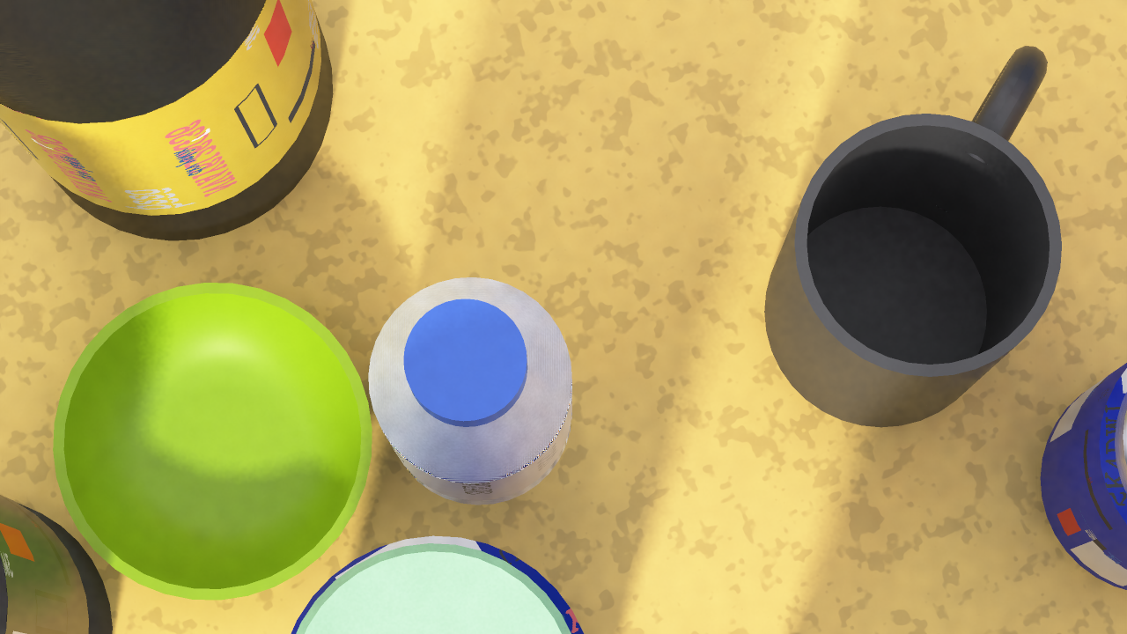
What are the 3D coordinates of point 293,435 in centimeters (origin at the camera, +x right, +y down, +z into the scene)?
(-7.6, 3.3, 80.2)

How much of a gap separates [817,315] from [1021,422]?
13.0 cm

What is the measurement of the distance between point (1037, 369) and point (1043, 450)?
23 millimetres

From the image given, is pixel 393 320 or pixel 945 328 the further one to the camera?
pixel 945 328

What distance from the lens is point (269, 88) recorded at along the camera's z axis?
0.715 metres

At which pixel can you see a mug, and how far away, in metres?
(916, 260), 0.809 metres

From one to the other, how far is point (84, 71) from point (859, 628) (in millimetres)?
296

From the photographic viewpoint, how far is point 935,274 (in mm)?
808

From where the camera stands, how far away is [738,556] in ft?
2.627

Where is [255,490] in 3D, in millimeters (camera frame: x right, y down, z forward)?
(-86, 49, 800)

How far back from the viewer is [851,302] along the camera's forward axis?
80.7cm

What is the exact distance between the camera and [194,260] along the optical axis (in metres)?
0.814

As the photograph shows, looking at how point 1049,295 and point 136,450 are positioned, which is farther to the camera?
point 136,450

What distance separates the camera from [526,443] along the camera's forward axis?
72.2cm

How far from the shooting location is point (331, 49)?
82.3 centimetres

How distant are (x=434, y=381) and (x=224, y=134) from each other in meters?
0.083

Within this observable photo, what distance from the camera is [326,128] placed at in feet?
2.682

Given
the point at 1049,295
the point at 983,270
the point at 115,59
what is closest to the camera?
the point at 115,59
